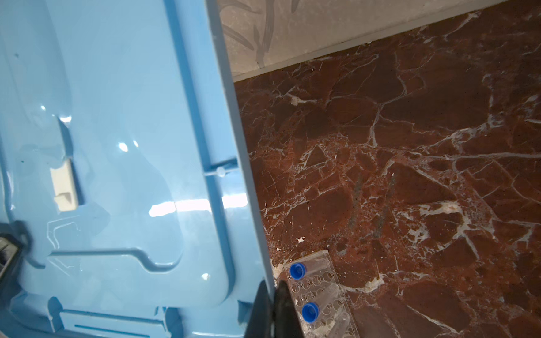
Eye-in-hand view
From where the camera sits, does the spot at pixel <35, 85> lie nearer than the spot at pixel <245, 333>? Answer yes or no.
No
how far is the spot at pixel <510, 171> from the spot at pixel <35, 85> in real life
They're about 50.3 centimeters apart.
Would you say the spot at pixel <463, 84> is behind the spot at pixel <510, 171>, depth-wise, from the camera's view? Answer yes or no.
Yes
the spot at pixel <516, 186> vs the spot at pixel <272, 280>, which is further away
I'd go with the spot at pixel <516, 186>.
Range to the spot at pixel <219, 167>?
It's roughly 8.9 centimeters from the lens.
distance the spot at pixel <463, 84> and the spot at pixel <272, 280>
Roughly 44.8 centimeters in a straight line.
